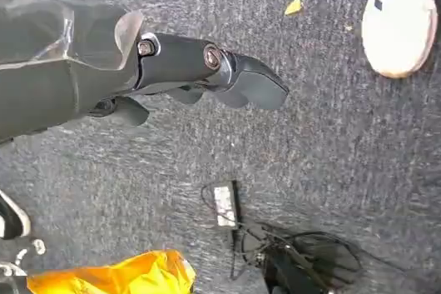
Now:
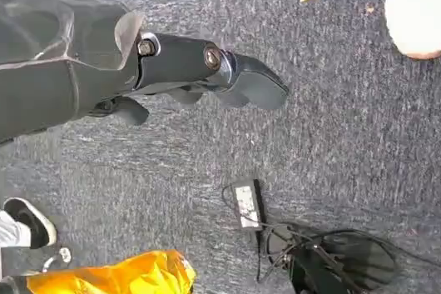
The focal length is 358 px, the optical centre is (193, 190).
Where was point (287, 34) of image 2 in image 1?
[271, 44]
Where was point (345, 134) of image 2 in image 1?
[320, 142]
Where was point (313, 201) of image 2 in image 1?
[287, 203]
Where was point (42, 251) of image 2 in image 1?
[15, 242]
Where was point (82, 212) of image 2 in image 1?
[59, 205]
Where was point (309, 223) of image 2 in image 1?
[282, 224]
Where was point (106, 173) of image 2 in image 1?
[85, 167]
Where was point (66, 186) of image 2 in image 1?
[44, 178]
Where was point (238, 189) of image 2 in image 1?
[216, 189]
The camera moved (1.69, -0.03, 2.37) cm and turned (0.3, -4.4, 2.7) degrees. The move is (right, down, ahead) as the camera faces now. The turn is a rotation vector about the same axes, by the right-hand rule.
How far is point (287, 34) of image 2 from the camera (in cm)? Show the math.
Match in image 1: (271, 44)
Lens distortion: small
Without the rotation = (271, 44) rotated by (-0.3, 4.4, -2.7) degrees = (293, 39)
Disparity in x = 293 - 287 = 6 px, too small to triangulate
Depth: about 69.3 cm
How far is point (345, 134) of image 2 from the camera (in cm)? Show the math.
Match in image 1: (320, 142)
Lens distortion: small
Without the rotation = (320, 142) rotated by (-0.3, 4.4, -2.7) degrees = (349, 136)
Disparity in x = 349 - 345 = 4 px, too small to triangulate
Depth: about 65.8 cm
